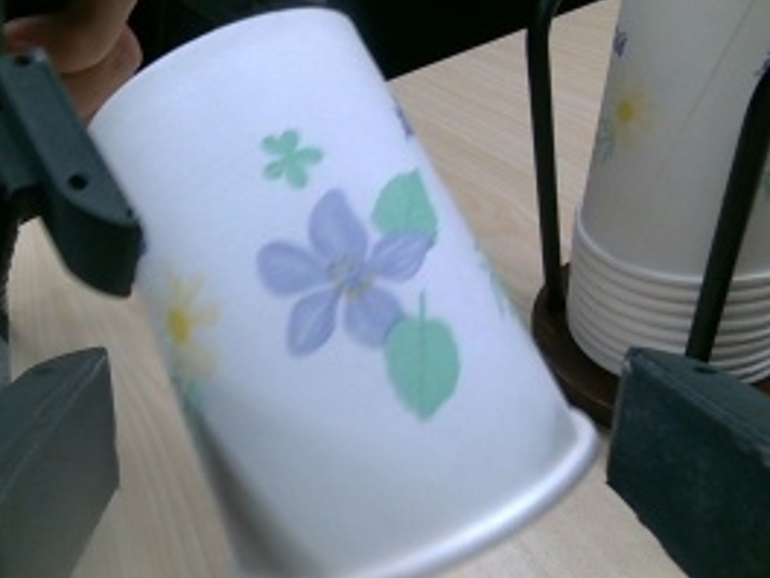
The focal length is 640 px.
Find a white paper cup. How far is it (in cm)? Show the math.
Pixel: (395, 436)
Opposite edges: (187, 48), (445, 565)
Span in pixels = sqrt((445 - 187)**2 + (565 - 48)**2) = 578 px
Real span ~ 7.0 cm
Depth = focal length * real span / span in pixels = 640 * 7.0 / 578 = 7.8 cm
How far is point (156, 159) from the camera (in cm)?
8.2
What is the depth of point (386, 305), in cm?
7.6
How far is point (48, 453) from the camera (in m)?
0.087
